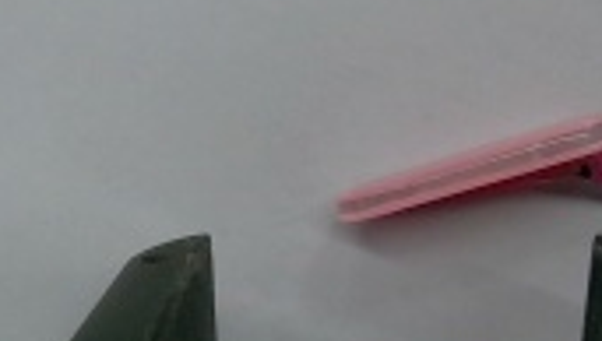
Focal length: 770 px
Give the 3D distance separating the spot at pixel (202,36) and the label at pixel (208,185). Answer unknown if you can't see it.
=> unknown
